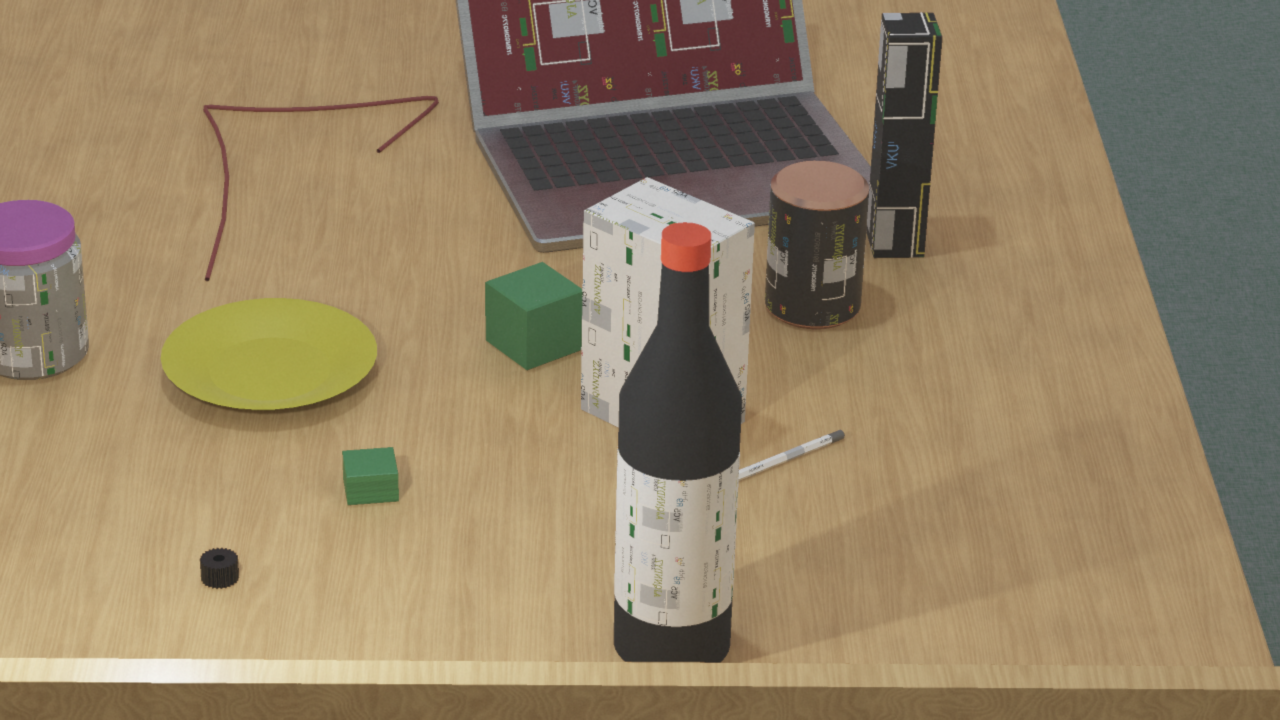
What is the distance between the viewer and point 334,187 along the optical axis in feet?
8.117

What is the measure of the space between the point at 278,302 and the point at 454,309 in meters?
0.135

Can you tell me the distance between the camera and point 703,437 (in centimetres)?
183.2

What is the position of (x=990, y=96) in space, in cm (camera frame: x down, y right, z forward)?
(-23.1, 30.7, 264.6)

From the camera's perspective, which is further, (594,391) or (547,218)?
(547,218)

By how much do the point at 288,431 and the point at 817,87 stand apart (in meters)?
0.704

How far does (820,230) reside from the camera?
2.249 meters

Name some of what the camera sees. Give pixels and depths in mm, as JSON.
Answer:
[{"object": "box", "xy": [903, 134], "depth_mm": 2337}, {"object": "plate", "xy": [268, 353], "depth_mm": 2241}]

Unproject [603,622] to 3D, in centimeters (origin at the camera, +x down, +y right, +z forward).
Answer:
(17.1, -2.4, 197.1)

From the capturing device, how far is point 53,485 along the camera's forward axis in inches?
82.38

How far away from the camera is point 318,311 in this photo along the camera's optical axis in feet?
7.453

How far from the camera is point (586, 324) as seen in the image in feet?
7.058

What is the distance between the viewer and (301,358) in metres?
2.236

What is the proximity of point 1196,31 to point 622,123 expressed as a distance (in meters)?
2.188

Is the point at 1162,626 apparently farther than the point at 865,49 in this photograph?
No

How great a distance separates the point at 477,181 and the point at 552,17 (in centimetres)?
17.2

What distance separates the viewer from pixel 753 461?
213.9 cm

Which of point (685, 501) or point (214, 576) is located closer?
point (685, 501)
